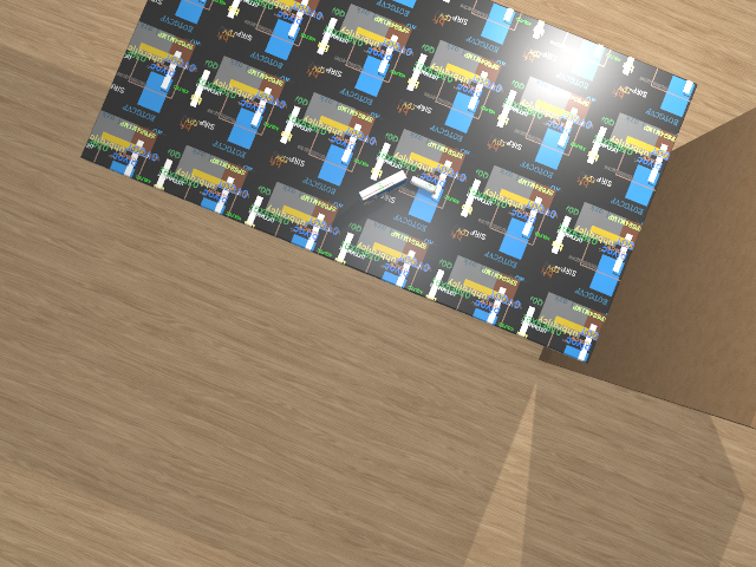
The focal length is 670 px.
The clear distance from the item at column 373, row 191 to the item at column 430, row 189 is 0.3 inches.
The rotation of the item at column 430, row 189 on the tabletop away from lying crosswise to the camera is 25 deg.
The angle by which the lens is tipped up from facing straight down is 2 deg.
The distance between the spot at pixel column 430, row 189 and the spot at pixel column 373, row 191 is 4.4 inches.
